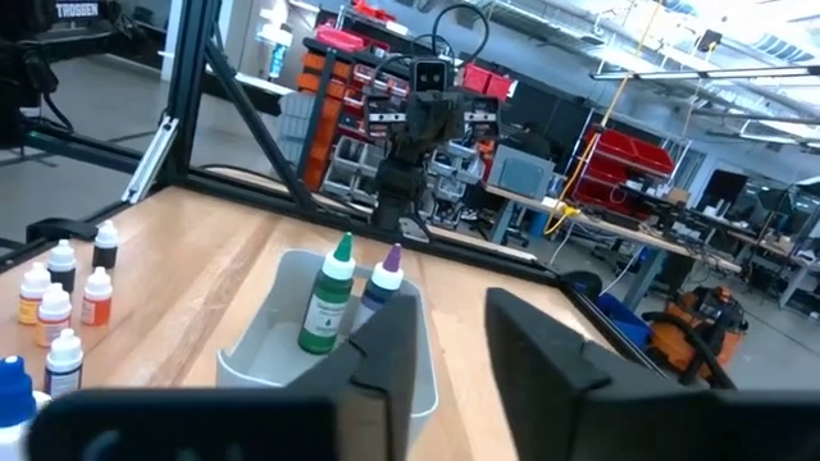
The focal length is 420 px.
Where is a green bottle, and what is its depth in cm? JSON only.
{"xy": [335, 279], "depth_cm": 36.5}
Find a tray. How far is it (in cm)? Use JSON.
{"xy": [237, 375], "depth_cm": 23.0}
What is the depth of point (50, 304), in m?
0.295
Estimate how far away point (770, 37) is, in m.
4.131
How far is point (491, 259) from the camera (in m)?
0.786
